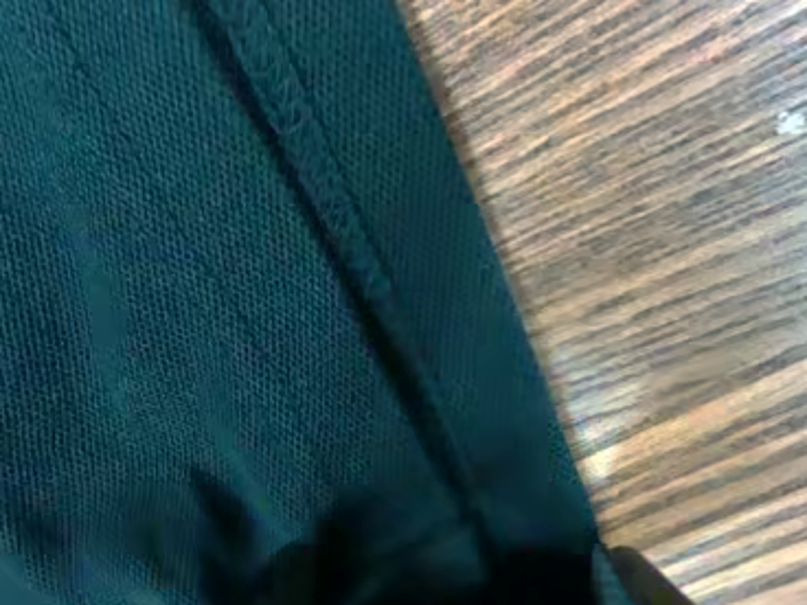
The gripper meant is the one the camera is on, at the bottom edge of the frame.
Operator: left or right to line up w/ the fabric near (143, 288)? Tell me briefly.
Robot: Looks like left.
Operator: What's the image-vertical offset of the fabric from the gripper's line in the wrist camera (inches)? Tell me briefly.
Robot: Go 1.5 inches up.
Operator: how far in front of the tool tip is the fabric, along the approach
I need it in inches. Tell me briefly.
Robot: The fabric is 0.4 inches ahead.
